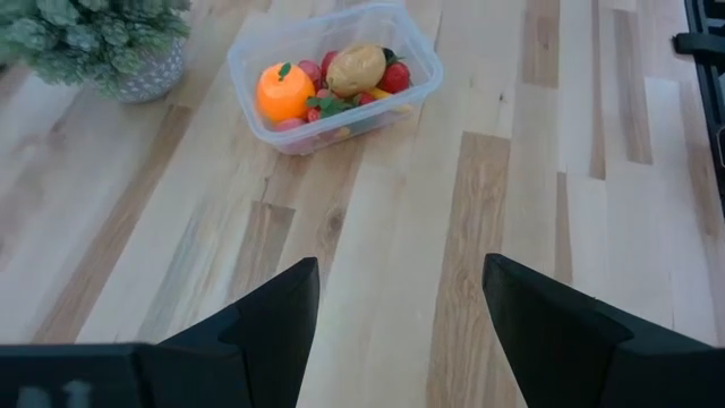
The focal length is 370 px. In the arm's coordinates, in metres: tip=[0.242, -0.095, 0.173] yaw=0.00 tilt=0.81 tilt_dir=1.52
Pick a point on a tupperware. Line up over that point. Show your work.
Tupperware: at (378, 24)
Where the gripper would land: (368, 342)
Offset right in the picture: about 0.011 m
Offset up in the picture: about 0.309 m
Picture right, in the arm's axes = (cos(yaw), sin(yaw)) = (cos(0.00), sin(0.00)) = (1.000, 0.000)
Picture up, in the arm's axes = (-sin(yaw), cos(yaw)) = (0.000, 1.000)
Move = offset right * picture right + offset up * picture up = 0.011 * (1.000, 0.000) + 0.309 * (0.000, 1.000) = (0.011, 0.309) m
Target = tip + move = (0.242, -0.095) + (0.011, 0.309) = (0.253, 0.214) m
Length of the move = sqrt(0.011^2 + 0.309^2) = 0.309 m
Already lined up (within 0.02 m)? 0.309 >= 0.02, so no
